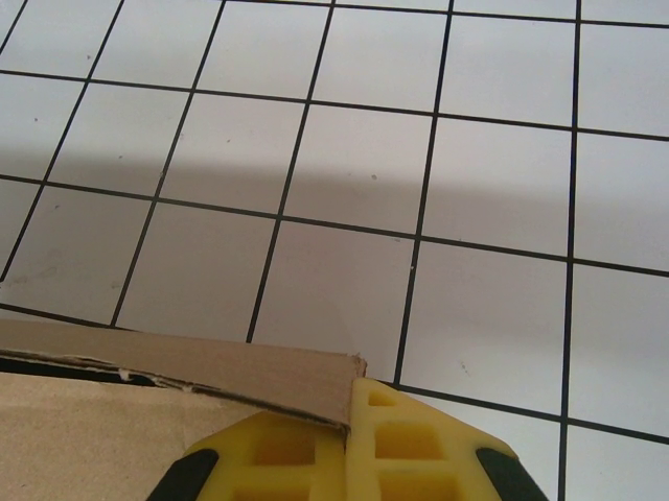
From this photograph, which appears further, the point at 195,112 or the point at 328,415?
the point at 195,112

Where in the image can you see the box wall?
(210, 365)

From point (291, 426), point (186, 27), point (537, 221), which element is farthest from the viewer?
point (186, 27)

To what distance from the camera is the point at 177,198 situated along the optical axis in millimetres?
313

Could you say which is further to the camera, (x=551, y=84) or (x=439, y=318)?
(x=551, y=84)

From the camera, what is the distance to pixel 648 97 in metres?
0.297

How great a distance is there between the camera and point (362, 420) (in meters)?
0.072

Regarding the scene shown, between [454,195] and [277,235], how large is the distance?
0.420 feet

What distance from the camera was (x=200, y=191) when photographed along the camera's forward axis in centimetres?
31.3

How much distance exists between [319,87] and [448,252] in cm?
16.8

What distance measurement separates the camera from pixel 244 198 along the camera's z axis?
12.09 inches

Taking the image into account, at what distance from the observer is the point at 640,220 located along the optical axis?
27.2cm

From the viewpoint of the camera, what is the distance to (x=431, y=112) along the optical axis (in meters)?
0.312

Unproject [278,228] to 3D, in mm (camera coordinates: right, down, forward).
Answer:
(-40, -19, 297)

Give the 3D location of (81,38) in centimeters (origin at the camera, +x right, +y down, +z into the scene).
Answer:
(-23.1, -19.8, 37.3)

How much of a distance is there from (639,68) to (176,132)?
35.8cm

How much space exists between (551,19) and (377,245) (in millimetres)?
235

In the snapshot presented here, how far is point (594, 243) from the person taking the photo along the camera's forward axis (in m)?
0.270
